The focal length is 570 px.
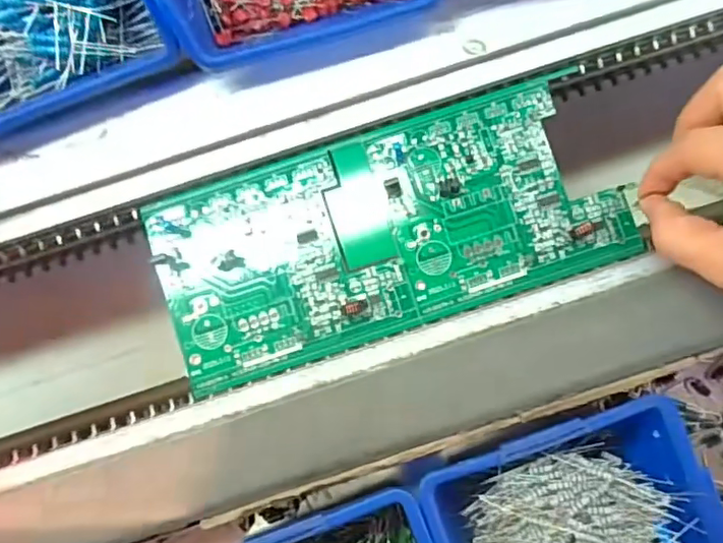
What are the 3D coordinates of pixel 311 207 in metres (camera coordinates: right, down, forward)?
(-0.023, -0.030, 0.283)

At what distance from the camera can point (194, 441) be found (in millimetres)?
265

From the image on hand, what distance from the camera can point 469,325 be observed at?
0.857ft

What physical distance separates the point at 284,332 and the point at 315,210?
0.196 ft

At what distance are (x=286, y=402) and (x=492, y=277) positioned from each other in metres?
0.112

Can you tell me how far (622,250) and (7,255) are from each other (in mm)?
297

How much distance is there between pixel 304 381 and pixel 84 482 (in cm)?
10.8

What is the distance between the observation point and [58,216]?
29.1 cm

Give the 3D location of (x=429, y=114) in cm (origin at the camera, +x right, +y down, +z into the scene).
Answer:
(3.4, -7.6, 28.3)

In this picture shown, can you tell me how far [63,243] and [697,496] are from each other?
31.9cm

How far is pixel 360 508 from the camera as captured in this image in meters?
0.246

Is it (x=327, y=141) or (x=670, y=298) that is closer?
(x=670, y=298)

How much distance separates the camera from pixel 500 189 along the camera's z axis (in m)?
0.273

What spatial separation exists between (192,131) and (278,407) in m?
0.133

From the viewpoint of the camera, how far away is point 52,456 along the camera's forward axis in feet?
0.895

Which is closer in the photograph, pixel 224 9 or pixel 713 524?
pixel 713 524

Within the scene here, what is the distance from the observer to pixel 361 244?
0.910 feet

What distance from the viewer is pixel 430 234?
27.3cm

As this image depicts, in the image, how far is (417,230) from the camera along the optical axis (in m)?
0.274

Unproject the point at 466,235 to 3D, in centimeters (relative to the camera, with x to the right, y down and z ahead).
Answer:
(5.0, -1.7, 27.2)
